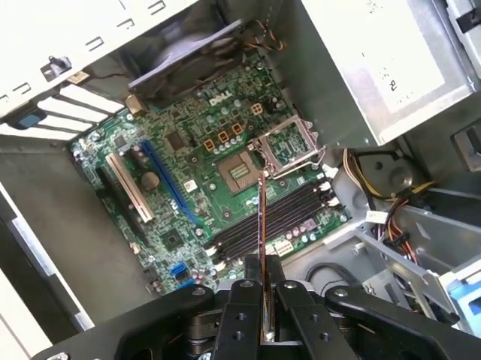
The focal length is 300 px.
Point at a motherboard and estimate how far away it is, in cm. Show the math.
Position in the image: (173, 170)
Edges: (116, 224), (314, 134)
Apparent size = √((314 − 116)² + (224 − 134)²) = 217 px
Real size ≈ 25.1 cm
Depth = focal length × real size ÷ apparent size = 300 × 25.1 ÷ 217 = 34.7 cm
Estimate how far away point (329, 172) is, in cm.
35.4
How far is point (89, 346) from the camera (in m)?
0.078
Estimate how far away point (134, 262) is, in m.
0.349
